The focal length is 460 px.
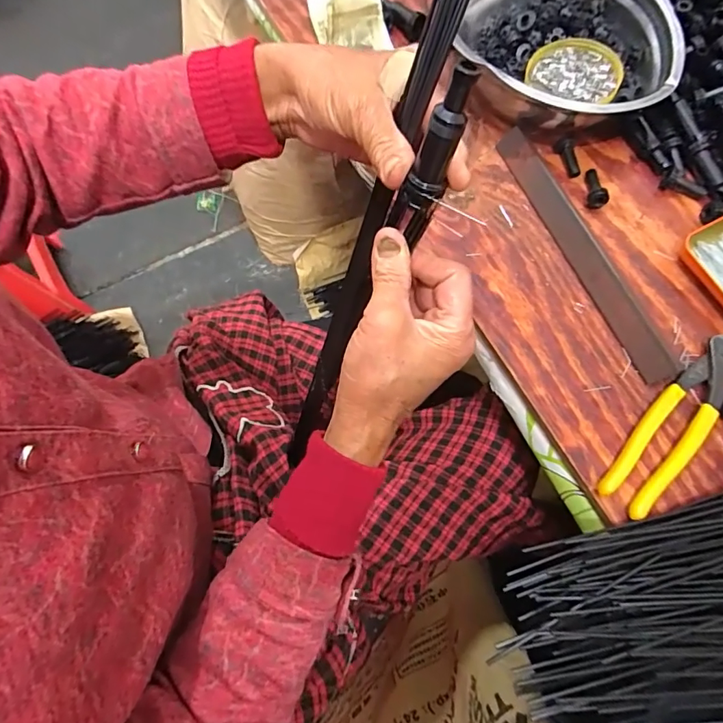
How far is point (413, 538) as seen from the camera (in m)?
0.425

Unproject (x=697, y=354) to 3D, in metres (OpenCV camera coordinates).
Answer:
(0.277, -0.006, 0.371)

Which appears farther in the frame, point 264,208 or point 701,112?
point 264,208

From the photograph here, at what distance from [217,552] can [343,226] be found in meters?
0.979

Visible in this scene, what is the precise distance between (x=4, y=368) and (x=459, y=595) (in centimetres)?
85.0

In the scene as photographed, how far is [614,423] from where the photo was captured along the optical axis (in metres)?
0.357

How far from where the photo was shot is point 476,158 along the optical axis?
45.0 centimetres

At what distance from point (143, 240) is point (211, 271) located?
0.887 feet

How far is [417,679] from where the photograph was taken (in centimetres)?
71.5

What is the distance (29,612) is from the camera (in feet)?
0.552

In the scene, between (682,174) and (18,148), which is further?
(682,174)

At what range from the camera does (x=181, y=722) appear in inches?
9.18

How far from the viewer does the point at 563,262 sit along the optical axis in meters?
0.406

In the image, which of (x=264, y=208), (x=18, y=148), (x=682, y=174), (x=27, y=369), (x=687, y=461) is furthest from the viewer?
(x=264, y=208)

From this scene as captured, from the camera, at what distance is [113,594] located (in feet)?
0.686

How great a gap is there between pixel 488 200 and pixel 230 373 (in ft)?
1.024

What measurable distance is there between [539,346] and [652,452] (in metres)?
0.116

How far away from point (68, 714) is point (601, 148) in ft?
1.830

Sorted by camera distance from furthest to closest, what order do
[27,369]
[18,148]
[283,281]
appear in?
[283,281]
[18,148]
[27,369]

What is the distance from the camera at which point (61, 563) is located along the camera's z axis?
0.189m

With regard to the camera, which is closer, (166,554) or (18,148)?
(166,554)

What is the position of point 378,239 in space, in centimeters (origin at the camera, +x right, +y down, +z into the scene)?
(1.1, -7.3, 27.6)

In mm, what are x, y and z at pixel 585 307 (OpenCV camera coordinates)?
(193, -47, 389)
